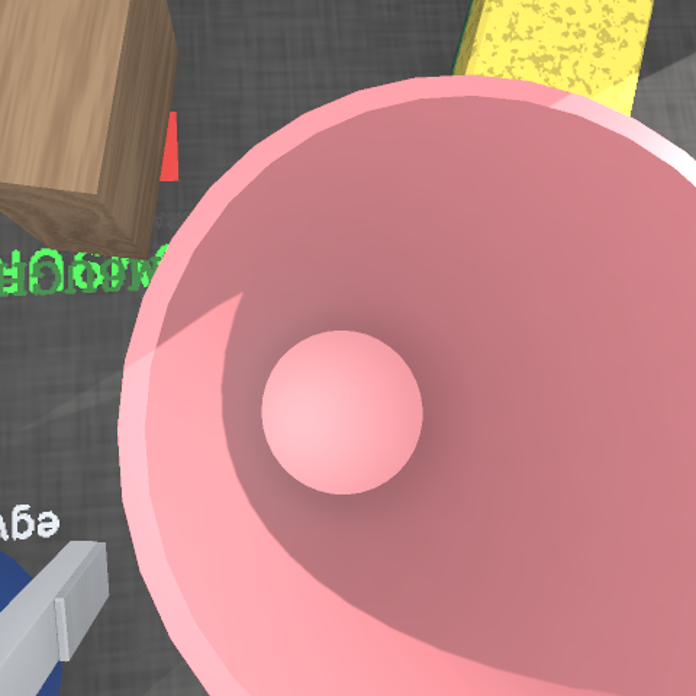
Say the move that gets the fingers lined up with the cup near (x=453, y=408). Right by 4.6 cm and up by 3.7 cm.
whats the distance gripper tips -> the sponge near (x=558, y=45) 18.9 cm.
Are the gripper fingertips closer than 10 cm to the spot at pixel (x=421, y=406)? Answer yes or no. Yes.
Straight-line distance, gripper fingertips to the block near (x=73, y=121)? 13.1 cm.
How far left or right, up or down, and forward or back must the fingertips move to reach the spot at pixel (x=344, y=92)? Right by 1.5 cm, up by 14.9 cm and forward by 8.4 cm.
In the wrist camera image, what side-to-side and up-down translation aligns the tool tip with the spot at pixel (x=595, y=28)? Right by 10.0 cm and up by 16.2 cm.
